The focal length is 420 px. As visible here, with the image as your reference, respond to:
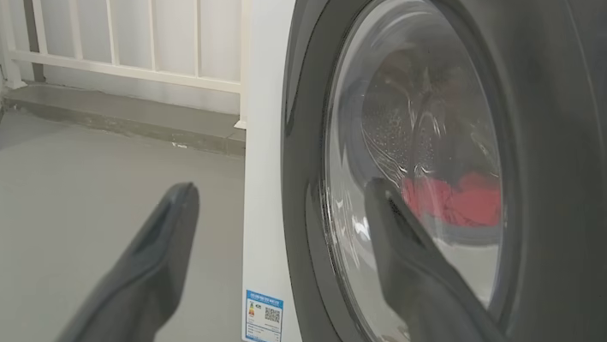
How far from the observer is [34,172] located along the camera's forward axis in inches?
54.52

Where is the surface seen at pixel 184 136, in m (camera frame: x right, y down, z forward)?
(-0.462, -0.132, 1.610)

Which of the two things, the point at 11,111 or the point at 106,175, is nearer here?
the point at 106,175

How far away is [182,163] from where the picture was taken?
151.6 cm

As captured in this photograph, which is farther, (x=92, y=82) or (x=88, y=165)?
(x=92, y=82)

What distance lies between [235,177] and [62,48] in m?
1.022

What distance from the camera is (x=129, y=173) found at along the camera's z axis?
140.8 cm

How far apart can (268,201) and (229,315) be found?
1.171ft

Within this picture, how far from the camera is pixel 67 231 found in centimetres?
109.4

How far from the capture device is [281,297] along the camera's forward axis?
70.0cm

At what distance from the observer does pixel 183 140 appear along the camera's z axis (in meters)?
1.627

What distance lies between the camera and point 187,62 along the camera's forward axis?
1600 millimetres

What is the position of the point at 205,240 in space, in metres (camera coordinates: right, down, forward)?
(-0.254, 0.182, 1.093)

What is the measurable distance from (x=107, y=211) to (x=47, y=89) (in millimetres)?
1060

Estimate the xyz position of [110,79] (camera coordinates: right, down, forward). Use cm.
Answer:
(-85.8, -40.7, 181.8)

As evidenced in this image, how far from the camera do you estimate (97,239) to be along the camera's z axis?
1067mm

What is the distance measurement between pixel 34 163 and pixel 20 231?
1.498 ft

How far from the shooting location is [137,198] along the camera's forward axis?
1.265 metres

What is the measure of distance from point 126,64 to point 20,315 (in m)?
1.137

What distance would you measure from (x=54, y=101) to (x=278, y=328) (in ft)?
5.179
